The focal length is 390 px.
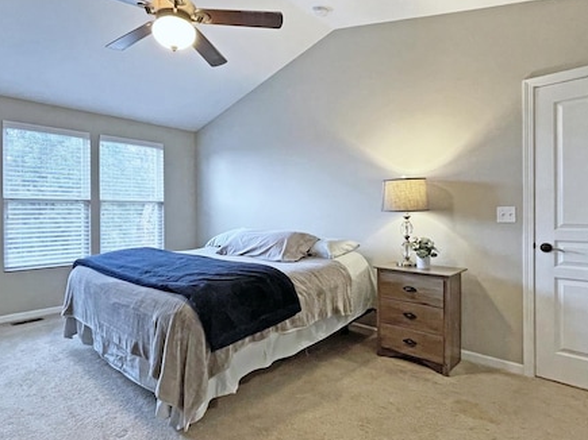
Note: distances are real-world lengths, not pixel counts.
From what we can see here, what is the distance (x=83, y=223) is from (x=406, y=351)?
3.84 metres

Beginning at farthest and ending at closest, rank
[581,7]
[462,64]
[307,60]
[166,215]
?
[166,215]
[307,60]
[462,64]
[581,7]

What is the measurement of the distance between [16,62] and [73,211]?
1.72 meters

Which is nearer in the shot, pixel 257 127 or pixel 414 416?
pixel 414 416

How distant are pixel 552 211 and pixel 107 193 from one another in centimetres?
459

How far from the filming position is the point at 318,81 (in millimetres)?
4161

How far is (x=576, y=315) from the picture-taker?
2.76 metres

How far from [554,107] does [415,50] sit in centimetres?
121

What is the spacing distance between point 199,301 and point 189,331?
0.55ft

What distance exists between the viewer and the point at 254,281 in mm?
2543

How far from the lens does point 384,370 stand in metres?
3.00

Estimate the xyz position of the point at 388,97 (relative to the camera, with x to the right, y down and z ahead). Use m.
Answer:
(0.86, -1.14, 3.64)

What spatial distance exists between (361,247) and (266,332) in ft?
5.33

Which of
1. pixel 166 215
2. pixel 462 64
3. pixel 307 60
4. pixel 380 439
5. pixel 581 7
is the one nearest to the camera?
pixel 380 439

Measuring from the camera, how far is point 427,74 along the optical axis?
339 cm

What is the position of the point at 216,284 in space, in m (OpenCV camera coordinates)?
(-0.48, 0.39, 2.36)

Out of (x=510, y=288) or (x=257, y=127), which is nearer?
(x=510, y=288)

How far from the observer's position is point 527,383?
2.82 m

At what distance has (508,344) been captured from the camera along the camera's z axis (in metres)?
3.05

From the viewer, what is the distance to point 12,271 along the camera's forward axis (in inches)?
158

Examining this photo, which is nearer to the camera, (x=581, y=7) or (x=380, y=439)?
(x=380, y=439)

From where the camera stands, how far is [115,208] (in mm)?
4876

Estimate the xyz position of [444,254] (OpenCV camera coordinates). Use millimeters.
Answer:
(1245, 285, 3350)
